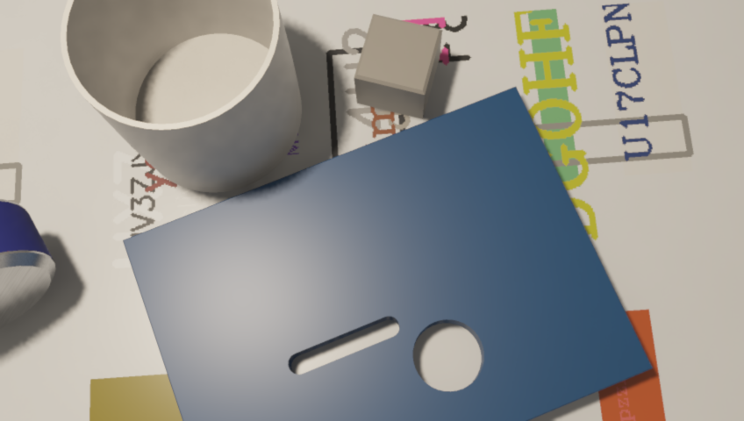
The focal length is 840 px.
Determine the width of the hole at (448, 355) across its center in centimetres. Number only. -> 3.2
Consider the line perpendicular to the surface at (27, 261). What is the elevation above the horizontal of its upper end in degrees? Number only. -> 12
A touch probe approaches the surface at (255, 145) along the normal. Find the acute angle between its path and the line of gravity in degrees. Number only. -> 89
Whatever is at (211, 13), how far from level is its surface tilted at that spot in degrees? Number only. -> 89
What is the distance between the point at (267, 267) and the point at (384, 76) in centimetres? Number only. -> 10.4
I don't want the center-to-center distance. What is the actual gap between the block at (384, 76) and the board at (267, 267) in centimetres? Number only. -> 0.5
